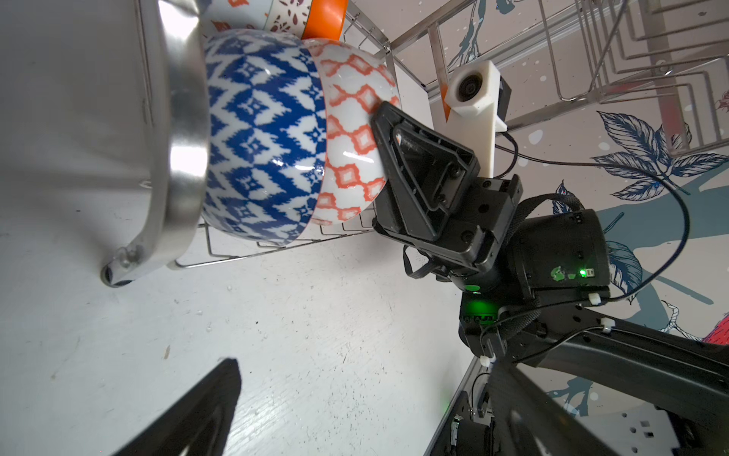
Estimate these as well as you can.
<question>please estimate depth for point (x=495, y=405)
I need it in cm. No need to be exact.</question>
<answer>9</answer>
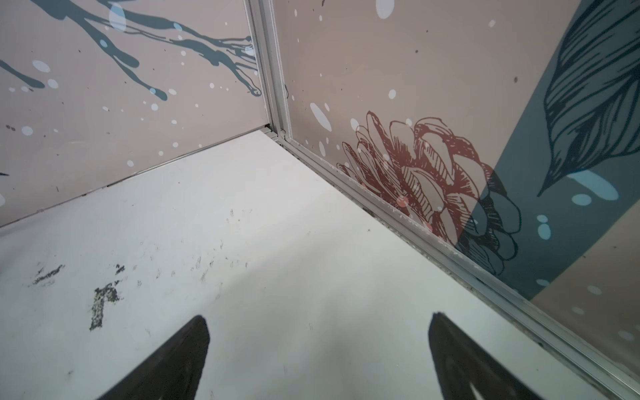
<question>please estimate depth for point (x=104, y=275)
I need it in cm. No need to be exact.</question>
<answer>25</answer>
